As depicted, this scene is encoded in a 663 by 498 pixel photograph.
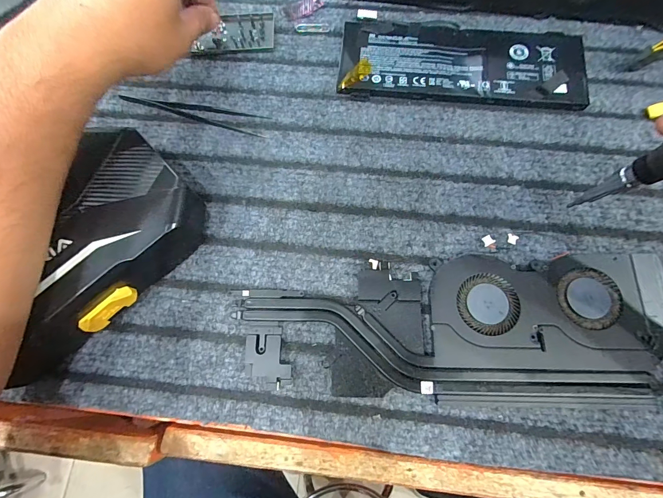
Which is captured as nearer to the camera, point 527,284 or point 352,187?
point 527,284

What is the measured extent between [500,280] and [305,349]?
0.147 m

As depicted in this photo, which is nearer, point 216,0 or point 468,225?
point 468,225

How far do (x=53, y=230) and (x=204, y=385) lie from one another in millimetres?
138

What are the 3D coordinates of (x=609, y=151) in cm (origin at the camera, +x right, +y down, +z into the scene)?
(22.5, -7.8, 27.1)

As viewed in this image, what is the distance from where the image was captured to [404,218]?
262 millimetres

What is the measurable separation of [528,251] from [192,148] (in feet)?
0.924

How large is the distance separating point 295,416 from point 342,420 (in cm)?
3.1

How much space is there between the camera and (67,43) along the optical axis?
18.5cm

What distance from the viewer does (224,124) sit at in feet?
0.955

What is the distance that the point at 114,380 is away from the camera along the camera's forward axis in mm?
234

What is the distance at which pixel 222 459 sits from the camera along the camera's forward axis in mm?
223

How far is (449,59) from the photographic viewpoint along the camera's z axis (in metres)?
0.293

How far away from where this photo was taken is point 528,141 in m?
0.277

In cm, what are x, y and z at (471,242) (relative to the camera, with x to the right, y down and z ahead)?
(10.6, -0.5, 25.4)

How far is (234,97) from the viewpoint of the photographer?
30.0 cm

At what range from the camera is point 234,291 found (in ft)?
0.802

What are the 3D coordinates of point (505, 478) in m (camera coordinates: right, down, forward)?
(0.111, 0.147, 0.214)

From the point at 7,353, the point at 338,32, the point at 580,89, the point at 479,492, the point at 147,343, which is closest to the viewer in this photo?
the point at 7,353

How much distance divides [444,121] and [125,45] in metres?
0.238

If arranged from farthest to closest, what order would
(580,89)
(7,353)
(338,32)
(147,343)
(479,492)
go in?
(338,32), (580,89), (147,343), (479,492), (7,353)

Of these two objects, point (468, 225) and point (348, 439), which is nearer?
point (348, 439)

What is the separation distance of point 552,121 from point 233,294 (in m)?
0.294
